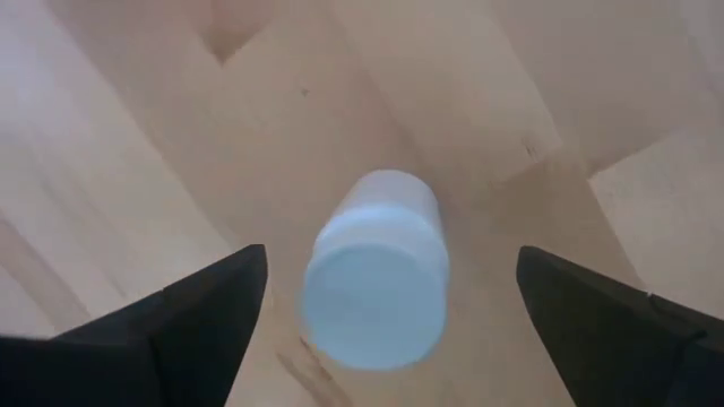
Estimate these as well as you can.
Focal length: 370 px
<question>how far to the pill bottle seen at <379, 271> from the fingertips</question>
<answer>approximately 0.025 m</answer>
